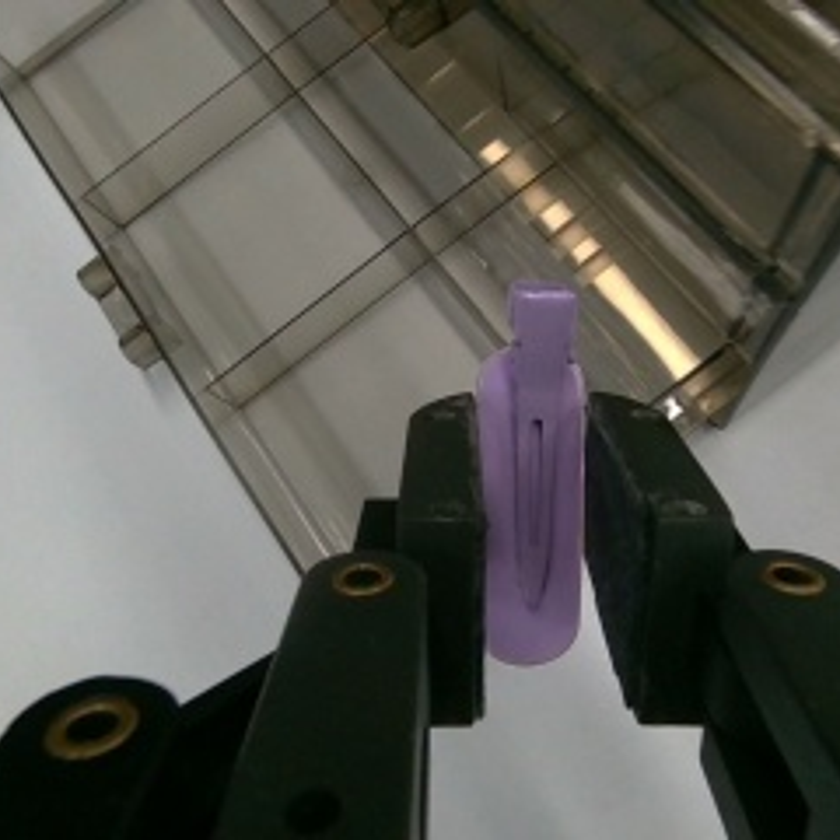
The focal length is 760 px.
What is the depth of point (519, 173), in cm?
20.4
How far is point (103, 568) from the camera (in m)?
0.194
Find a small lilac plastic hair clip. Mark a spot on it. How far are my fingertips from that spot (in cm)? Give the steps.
Where the fingertips would meet: at (530, 477), depth ≈ 11.2 cm
Small lilac plastic hair clip: at (530, 509), depth ≈ 9.9 cm
Ahead = object depth − fingertip depth = 9.9 − 11.2 = -1.3 cm
Right of the fingertips ≈ -0.1 cm
Down from the fingertips ≈ 0.3 cm
Distance = √(ahead² + right² + down²) = √((-1.3)² + (-0.1)² + 0.3²) = 1.3 cm
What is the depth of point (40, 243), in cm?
22.5
